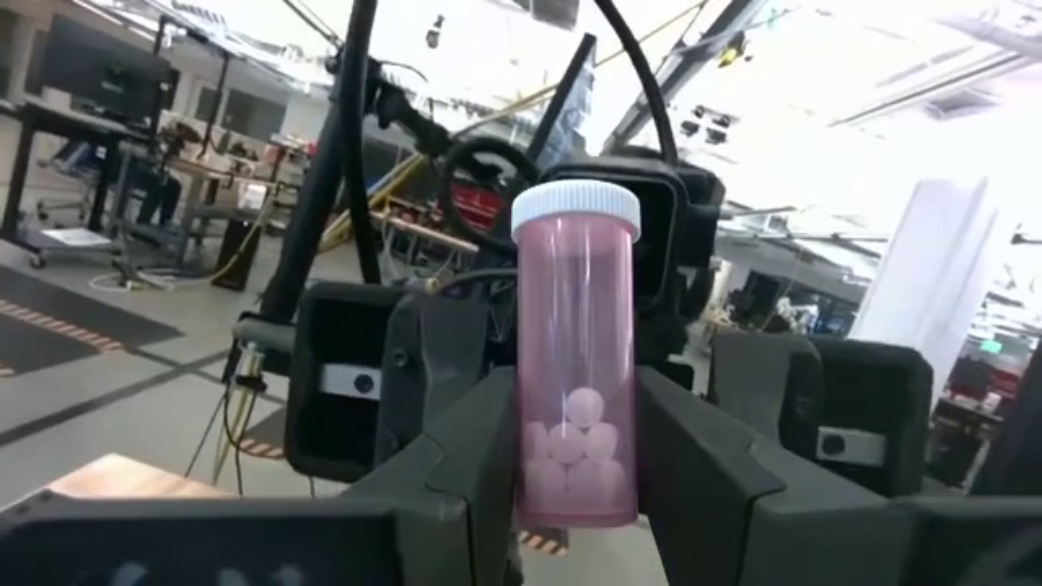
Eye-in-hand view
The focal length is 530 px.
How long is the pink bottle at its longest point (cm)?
6 centimeters
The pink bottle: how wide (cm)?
2 centimeters
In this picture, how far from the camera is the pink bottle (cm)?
9 centimeters
